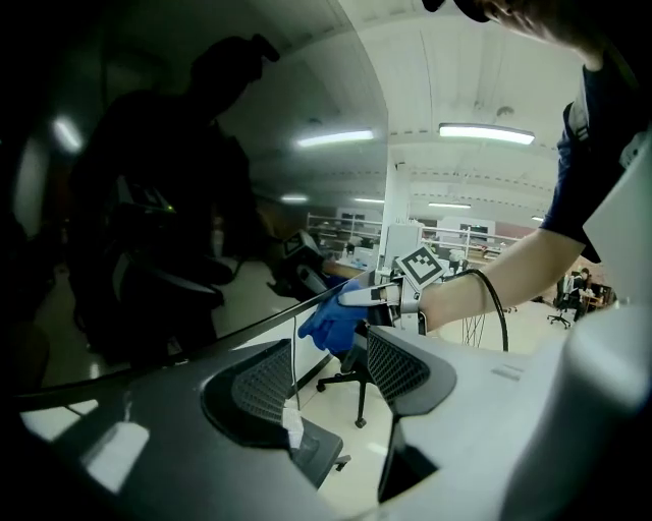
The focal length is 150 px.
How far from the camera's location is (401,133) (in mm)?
1814

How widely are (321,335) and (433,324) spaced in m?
0.193

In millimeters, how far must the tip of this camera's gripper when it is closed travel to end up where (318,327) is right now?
170

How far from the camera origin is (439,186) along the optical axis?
324.5 centimetres

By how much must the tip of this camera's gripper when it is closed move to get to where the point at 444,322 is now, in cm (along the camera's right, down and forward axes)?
(18.0, 5.2, 9.3)

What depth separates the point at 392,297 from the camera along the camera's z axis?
23.3 centimetres

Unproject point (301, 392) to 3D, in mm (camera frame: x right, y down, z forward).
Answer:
(-192, 961, 874)

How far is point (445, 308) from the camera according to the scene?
202 mm

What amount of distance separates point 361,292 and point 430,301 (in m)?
0.112

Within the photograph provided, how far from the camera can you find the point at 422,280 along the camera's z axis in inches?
8.34

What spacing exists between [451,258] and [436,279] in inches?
126.56

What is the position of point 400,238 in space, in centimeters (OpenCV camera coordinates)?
(114.0, -29.2, 227.4)

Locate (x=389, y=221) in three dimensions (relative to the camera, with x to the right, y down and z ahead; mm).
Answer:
(1047, -613, 2482)

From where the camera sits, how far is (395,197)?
2707 mm

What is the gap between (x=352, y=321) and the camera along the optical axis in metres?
0.261

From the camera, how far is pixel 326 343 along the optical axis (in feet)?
0.828

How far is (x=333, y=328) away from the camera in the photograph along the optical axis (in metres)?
0.255

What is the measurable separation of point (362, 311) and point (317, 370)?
3.865ft

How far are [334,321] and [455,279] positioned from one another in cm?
21.7

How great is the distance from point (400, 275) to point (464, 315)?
0.416 feet
